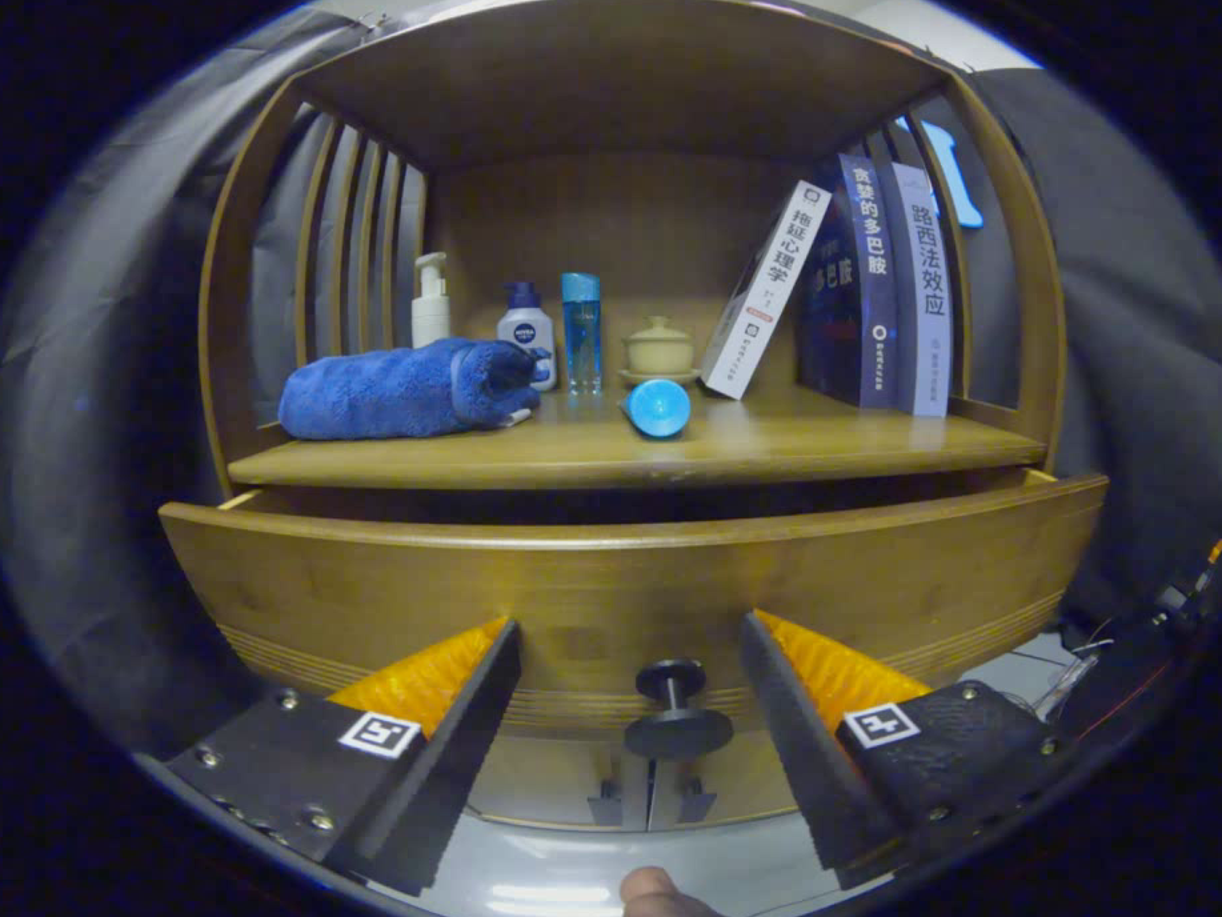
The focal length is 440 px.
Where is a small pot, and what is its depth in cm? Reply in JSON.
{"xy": [658, 347], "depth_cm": 41.2}
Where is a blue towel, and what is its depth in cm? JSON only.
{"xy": [445, 387], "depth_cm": 23.4}
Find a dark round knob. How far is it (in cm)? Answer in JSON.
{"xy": [677, 733], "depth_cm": 11.4}
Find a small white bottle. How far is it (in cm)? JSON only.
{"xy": [523, 327], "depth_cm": 43.4}
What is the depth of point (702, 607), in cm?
14.5
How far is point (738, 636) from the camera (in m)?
0.146
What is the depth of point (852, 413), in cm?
30.1
